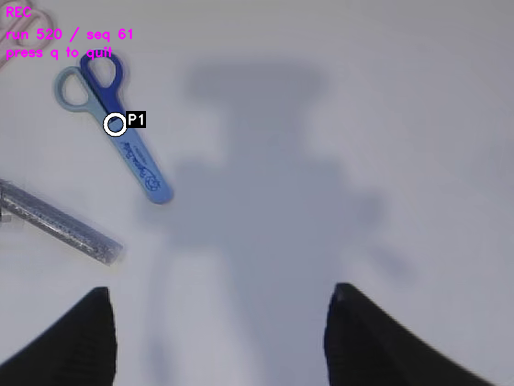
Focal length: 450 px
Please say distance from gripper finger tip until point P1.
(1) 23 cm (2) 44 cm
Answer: 1
